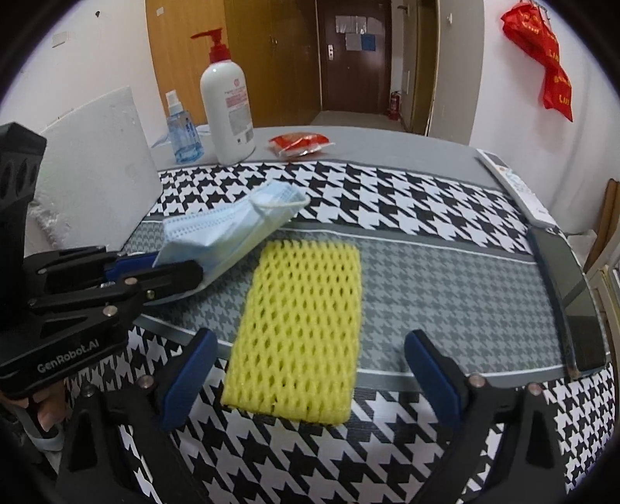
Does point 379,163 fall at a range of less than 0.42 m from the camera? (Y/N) Y.
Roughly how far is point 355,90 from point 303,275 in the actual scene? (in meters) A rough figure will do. 3.75 m.
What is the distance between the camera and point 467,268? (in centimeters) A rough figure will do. 16 cm.
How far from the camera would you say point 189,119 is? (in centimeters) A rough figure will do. 29 cm.
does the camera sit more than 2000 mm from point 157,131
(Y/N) N.
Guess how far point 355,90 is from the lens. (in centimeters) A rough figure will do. 279 cm.
